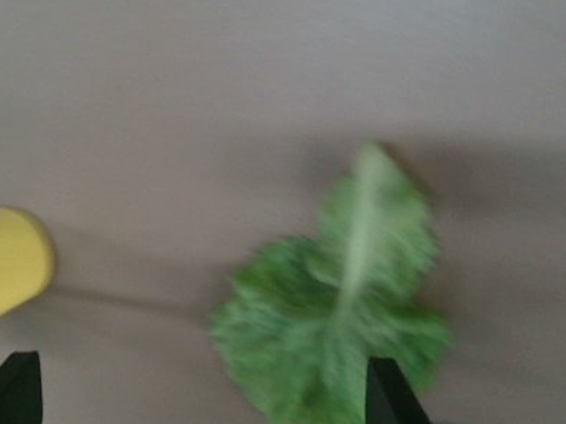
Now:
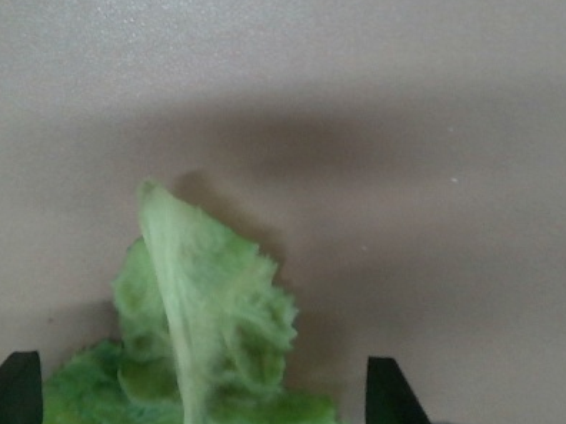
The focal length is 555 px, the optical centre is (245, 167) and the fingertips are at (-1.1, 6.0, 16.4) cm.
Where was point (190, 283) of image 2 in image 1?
[375, 207]
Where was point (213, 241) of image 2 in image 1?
[397, 186]
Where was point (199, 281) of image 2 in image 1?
[380, 208]
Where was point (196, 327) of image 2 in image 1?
[369, 236]
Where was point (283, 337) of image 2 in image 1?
[421, 262]
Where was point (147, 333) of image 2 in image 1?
[334, 235]
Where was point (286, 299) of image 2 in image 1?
[430, 239]
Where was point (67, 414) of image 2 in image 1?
[266, 274]
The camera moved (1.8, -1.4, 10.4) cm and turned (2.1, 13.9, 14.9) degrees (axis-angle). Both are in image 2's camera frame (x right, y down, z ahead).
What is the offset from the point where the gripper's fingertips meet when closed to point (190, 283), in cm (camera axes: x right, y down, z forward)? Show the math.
Same point in image 1: (375, 207)
Lens distortion: small
With the camera's turn undone = (375, 207) rotated by (-2.1, -13.9, -14.9) degrees = (248, 209)
Disparity in y = 209 - 283 = -74 px
Pixels from centre = 209 - 167 = 42 px
Depth = (focal length * move down - pixels from centre * move ahead) / disparity = (555 * (-1.4) - 42 * 10.4) / (-74) = (-777 - 436.8) / (-74) = -1213.8 / (-74) = 16.4 cm
Right of the camera = (x - centre x) * depth / focal length = (190 - 245) * 16.4 / 555 = -1.6 cm
Down from the camera = (y - centre y) * depth / focal length = (283 - 167) * 16.4 / 555 = 3.4 cm
From the fingertips = (right, down, depth) - fingertips = (-1.6, 3.4, 16.4) - (-1.1, 6.0, 16.4) = (-0.5, -2.6, 0.0) cm
If I closed now, would that point be between the fingertips? no
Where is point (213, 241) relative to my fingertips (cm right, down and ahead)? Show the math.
Same point in image 1: (397, 186)
Lens distortion: small
With the camera's turn undone = (397, 186) rotated by (-2.1, -13.9, -14.9) degrees = (263, 184)
Disparity in y = 184 - 241 = -57 px
Pixels from centre = 184 - 167 = 17 px
Depth = (focal length * move down - pixels from centre * move ahead) / disparity = (555 * (-1.4) - 17 * 10.4) / (-57) = (-777 - 176.8) / (-57) = -953.8 / (-57) = 16.7 cm
Right of the camera = (x - centre x) * depth / focal length = (213 - 245) * 16.7 / 555 = -1.0 cm
Down from the camera = (y - centre y) * depth / focal length = (241 - 167) * 16.7 / 555 = 2.2 cm
From the fingertips = (right, down, depth) - fingertips = (-1.0, 2.2, 16.7) - (-1.1, 6.0, 16.4) = (0.1, -3.8, 0.3) cm
If I closed now, would that point be between the fingertips? no
